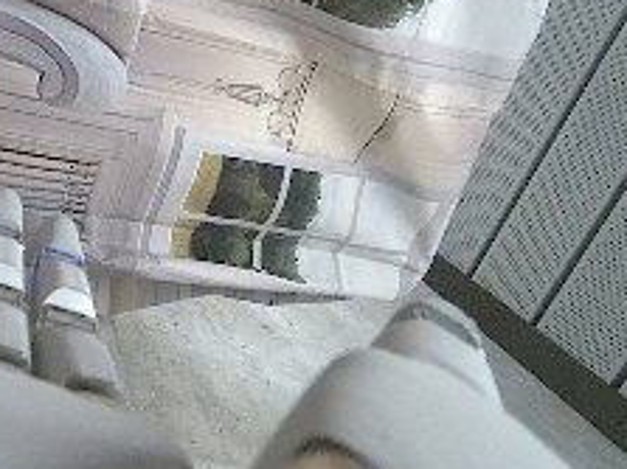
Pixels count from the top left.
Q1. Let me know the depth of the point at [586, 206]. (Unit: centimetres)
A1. It's about 157.0 centimetres away.

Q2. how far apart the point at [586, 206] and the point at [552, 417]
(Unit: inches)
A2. approx 16.6 inches

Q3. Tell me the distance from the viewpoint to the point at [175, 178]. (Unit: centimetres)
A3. Roughly 75.3 centimetres from the viewpoint.

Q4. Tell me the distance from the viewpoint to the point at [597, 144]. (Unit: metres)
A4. It's about 1.573 metres away.

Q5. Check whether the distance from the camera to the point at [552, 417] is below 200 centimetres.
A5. yes

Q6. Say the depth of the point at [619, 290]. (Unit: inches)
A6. It's 59.0 inches away.

